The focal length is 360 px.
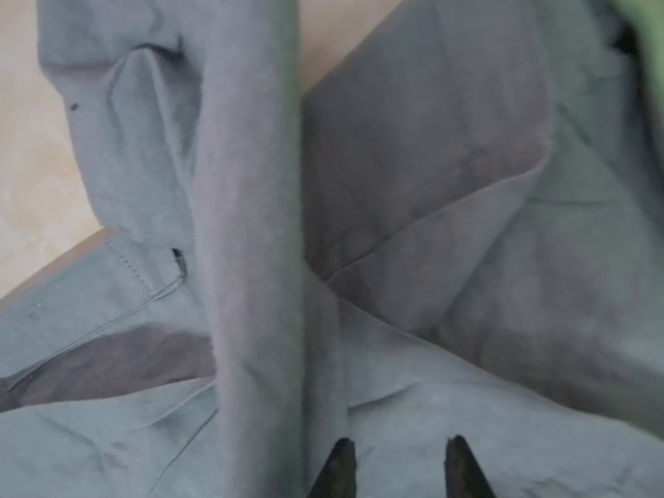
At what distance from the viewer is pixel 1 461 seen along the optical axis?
217 mm

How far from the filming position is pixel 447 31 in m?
0.104

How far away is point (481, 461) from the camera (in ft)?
0.442

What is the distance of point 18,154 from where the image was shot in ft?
0.683

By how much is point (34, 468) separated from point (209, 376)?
123 mm

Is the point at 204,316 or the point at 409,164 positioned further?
the point at 204,316

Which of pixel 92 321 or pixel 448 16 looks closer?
pixel 448 16

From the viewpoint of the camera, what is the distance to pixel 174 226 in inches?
6.96

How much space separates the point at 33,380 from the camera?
0.218 m

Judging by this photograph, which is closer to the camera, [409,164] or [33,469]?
[409,164]

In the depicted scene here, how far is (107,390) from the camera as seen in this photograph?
199 millimetres

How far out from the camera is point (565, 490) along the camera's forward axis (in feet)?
0.411

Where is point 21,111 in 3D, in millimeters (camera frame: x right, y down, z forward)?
(-146, -62, 205)

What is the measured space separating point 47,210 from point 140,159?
0.060 metres

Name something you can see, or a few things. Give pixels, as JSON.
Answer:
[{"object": "sleeve band", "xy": [255, 213]}]

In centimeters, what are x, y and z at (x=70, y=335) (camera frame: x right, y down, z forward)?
(-12.9, 4.2, 20.7)

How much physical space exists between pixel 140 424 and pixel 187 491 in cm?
3.4

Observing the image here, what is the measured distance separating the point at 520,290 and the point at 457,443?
0.069m
